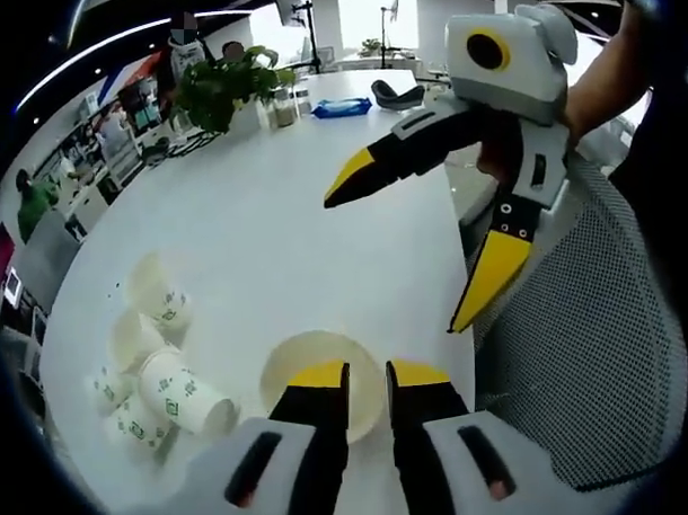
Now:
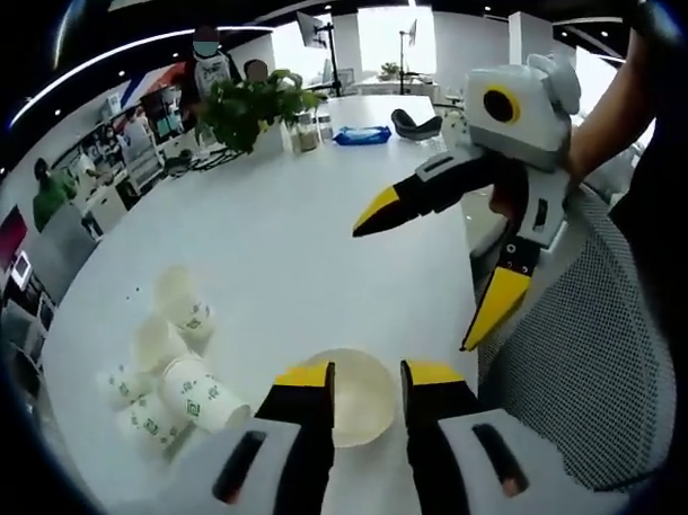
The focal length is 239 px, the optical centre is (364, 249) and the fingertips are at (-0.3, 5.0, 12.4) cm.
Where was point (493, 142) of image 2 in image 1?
[479, 93]
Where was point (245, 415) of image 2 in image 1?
[227, 411]
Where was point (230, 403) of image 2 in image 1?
[209, 399]
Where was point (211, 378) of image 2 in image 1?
[187, 372]
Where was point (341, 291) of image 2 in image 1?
[318, 268]
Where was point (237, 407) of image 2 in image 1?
[217, 402]
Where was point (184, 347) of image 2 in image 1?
[160, 340]
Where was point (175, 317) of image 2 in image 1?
[149, 308]
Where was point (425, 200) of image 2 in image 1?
[404, 161]
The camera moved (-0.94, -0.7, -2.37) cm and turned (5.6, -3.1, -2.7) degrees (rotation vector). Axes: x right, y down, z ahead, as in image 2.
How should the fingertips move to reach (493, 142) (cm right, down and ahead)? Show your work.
Match in image 1: (479, 93)
Lens distortion: too large to triangulate
Depth by eye ≈ 14.6 cm
Right of the camera ≈ 9.6 cm
Down from the camera ≈ -8.0 cm
Offset = (right, down, depth) − fingertips = (9.6, -8.0, 14.6) − (-0.3, 5.0, 12.4) = (9.9, -13.0, 2.2) cm
Between the fingers? no
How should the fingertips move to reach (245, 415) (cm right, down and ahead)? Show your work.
Match in image 1: (227, 411)
Lens distortion: too large to triangulate
Depth by eye ≈ 16.8 cm
Right of the camera ≈ -11.6 cm
Down from the camera ≈ 16.1 cm
Offset = (right, down, depth) − fingertips = (-11.6, 16.1, 16.8) − (-0.3, 5.0, 12.4) = (-11.3, 11.1, 4.4) cm
Between the fingers? no
